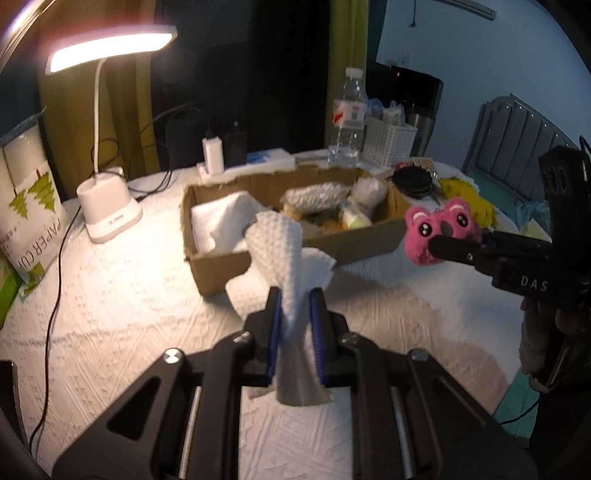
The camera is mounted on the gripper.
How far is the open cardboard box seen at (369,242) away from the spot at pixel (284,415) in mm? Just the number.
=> 198
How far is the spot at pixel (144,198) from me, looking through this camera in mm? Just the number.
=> 343
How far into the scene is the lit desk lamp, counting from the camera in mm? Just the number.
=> 274
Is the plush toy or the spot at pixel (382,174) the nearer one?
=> plush toy
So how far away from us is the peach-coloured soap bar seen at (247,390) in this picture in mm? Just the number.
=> Not in the image
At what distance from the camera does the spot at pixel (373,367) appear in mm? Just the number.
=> 62
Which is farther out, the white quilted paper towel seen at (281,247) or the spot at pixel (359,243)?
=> spot at pixel (359,243)
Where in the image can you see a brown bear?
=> Not found
